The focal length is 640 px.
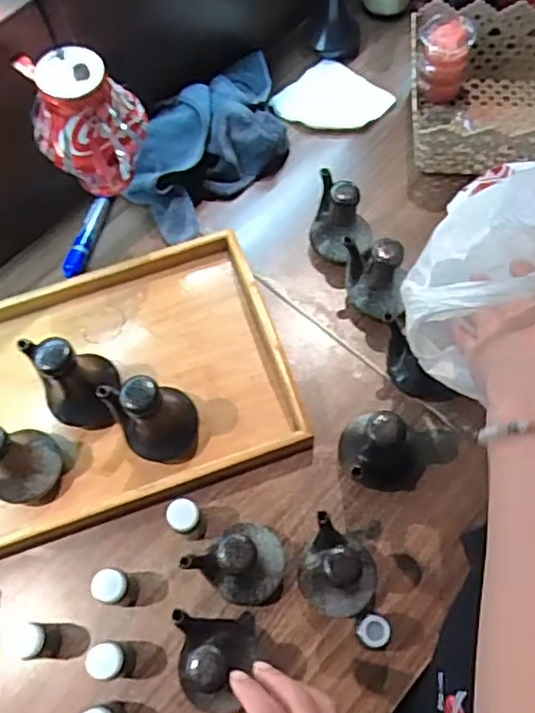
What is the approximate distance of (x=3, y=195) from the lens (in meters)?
0.652

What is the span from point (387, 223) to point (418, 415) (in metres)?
0.231

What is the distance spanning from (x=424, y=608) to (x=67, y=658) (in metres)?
0.310

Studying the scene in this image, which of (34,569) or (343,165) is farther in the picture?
(343,165)

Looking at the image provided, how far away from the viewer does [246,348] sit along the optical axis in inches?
25.79

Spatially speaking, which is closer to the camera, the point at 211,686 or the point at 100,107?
the point at 211,686

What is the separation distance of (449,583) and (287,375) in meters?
0.232

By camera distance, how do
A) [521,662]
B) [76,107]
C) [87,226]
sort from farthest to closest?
[87,226] → [76,107] → [521,662]

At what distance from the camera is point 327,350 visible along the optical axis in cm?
65.5

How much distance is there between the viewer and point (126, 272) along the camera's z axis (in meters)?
0.673

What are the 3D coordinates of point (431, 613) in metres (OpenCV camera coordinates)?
(0.141, 0.220, 0.555)

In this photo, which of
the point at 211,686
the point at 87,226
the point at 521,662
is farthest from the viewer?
the point at 87,226

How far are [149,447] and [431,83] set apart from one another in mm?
528

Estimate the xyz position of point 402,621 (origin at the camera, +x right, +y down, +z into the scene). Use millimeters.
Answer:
(115, 226, 553)

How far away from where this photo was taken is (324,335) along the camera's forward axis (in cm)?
66.1

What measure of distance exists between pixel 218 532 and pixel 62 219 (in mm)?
374

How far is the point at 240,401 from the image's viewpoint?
24.91 inches

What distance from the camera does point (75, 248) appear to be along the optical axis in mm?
698

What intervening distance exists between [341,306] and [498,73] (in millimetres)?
378

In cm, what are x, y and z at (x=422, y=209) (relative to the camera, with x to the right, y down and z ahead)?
(17.7, -16.8, 72.6)

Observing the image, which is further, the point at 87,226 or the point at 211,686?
the point at 87,226

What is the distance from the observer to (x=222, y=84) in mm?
712

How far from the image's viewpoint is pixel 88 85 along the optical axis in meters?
0.510
